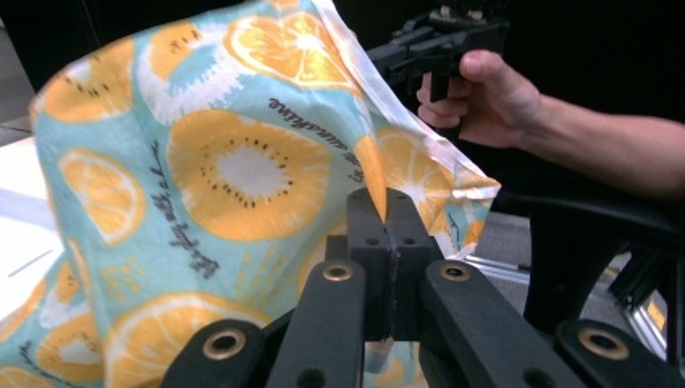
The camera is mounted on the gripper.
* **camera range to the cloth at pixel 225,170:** 4.9 in.
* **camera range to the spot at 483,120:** 12.8 in.
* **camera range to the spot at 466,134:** 13.3 in.
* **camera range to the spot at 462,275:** 2.8 in.
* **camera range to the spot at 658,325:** 44.8 in.
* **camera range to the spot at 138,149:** 4.8 in.
